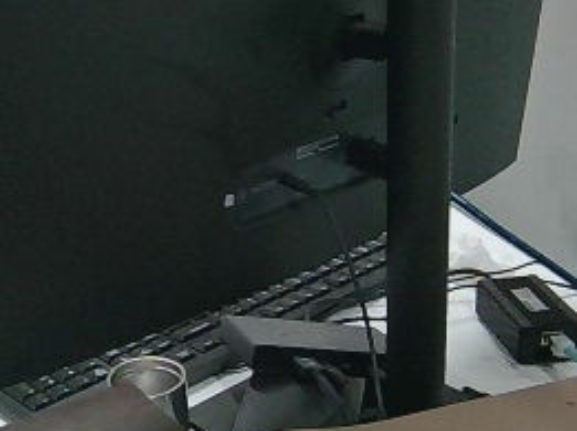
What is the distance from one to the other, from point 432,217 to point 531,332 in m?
0.23

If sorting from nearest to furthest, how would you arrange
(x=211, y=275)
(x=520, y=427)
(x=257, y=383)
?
(x=520, y=427) < (x=211, y=275) < (x=257, y=383)

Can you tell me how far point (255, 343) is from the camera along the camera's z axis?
72.7 centimetres

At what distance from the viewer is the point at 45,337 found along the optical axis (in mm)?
563

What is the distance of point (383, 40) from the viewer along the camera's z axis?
61.9cm

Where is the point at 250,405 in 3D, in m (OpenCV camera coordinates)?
(-0.026, 0.131, 0.700)

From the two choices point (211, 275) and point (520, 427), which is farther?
point (211, 275)

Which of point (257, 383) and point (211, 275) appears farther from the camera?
point (257, 383)

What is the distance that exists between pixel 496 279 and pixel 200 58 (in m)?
0.42

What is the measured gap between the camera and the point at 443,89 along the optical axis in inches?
23.81

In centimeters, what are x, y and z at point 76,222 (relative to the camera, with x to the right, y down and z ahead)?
(-11.6, 0.3, 55.1)

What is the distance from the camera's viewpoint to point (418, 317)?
650mm

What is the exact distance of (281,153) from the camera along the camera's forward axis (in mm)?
644

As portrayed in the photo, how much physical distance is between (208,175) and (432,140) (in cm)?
13.3

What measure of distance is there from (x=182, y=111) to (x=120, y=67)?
0.168 feet

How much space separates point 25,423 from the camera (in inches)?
25.40

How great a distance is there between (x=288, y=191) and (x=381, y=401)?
14.5 cm

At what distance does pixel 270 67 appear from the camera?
2.004 ft

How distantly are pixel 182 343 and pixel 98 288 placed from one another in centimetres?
26.0

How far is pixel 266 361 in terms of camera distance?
0.73 metres

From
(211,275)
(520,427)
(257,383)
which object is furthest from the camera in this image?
(257,383)

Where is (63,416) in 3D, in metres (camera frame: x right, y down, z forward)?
(-0.147, 0.131, 0.653)
